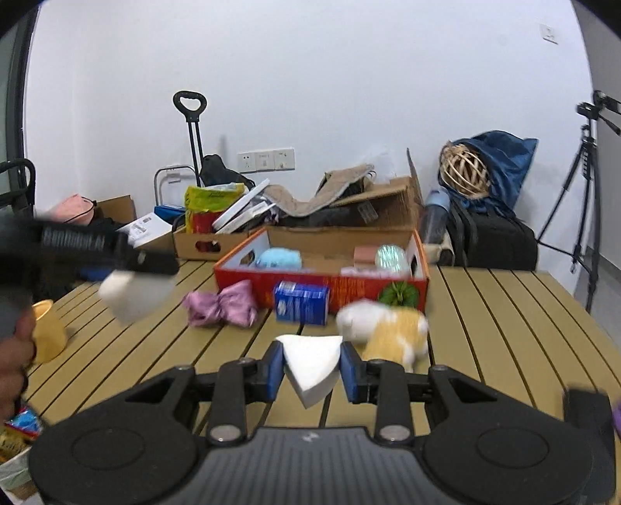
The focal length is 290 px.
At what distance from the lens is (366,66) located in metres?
0.867

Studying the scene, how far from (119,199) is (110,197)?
0.385 feet

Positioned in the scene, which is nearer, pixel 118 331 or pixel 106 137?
pixel 118 331

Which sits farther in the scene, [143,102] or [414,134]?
[143,102]

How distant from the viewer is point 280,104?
1014 millimetres

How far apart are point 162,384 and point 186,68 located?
1.483 metres

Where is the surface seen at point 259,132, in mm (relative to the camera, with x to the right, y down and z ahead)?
(-220, -625, 1086)

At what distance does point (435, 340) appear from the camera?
0.356 meters

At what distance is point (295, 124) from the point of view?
3.419 feet

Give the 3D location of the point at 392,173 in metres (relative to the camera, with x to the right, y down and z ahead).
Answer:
(0.310, -0.412, 1.016)

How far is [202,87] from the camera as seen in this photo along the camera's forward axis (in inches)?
40.53

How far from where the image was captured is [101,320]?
442mm

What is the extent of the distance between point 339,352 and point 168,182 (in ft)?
4.803

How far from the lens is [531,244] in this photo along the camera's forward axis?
648 mm

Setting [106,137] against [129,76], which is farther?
[106,137]

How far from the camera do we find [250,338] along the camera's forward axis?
38.9cm

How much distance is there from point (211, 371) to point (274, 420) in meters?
0.113
